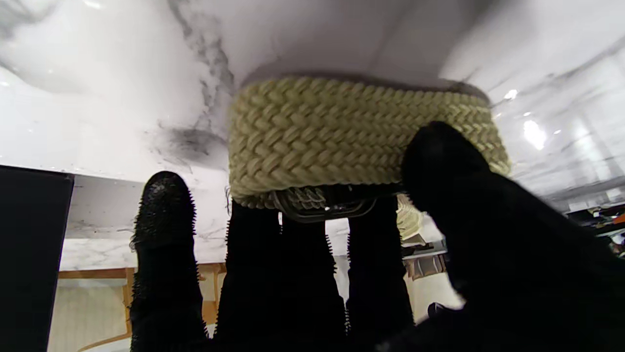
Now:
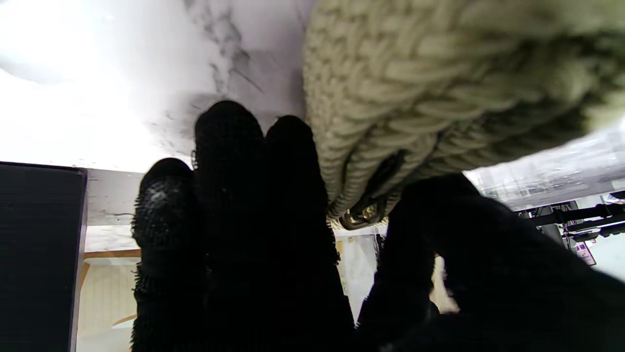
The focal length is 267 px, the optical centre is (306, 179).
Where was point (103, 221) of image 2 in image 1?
[79, 233]
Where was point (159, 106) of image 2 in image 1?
[153, 116]
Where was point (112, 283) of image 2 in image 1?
[79, 306]
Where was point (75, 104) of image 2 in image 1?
[77, 111]
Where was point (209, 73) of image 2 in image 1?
[199, 88]
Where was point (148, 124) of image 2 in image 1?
[140, 132]
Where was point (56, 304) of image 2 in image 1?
[37, 302]
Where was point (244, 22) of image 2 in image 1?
[230, 50]
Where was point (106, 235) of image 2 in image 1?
[79, 250]
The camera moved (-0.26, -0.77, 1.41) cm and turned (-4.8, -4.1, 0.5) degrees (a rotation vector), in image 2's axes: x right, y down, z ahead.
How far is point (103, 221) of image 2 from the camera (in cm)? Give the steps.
In image 1: (79, 233)
Lens distortion: small
With the camera's turn undone = (79, 233) rotated by (4.8, 4.1, -0.5) degrees = (113, 210)
Shift in y = 210 - 221 = -11 px
Pixels from centre = 210 - 179 = 31 px
Depth = (focal length * move down - pixels from centre * move ahead) / shift = (267 * (-0.77) - 31 * 1.41) / (-11) = (-205.59 - 43.71) / (-11) = -249.3 / (-11) = 22.7 cm
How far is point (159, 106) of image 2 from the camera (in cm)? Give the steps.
In image 1: (153, 116)
Lens distortion: small
With the camera's turn undone = (153, 116) rotated by (4.8, 4.1, -0.5) degrees = (174, 96)
Shift in x = 174 - 159 = 15 px
Pixels from centre = 174 - 306 = -132 px
Depth = (focal length * move right - pixels from centre * move ahead) / shift = (267 * (-0.26) - (-132) * 1.41) / 15 = (-69.42 - (-186.12)) / 15 = 116.7 / 15 = 7.8 cm
